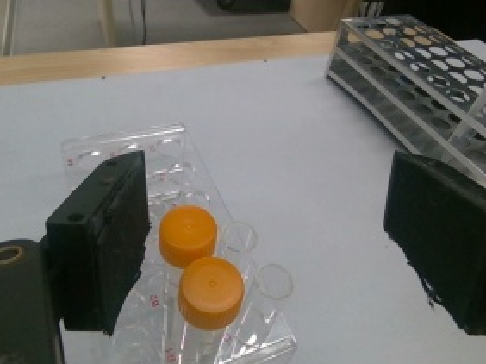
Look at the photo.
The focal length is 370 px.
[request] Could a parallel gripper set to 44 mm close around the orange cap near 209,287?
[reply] Yes
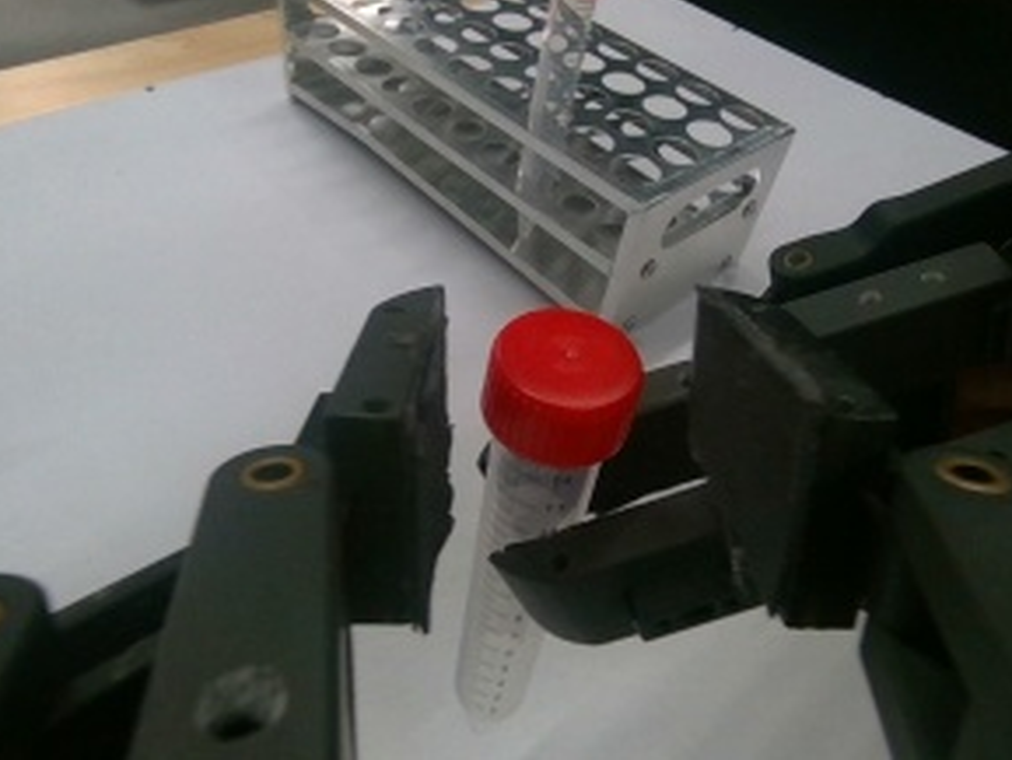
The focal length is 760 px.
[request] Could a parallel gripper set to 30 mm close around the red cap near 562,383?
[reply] Yes
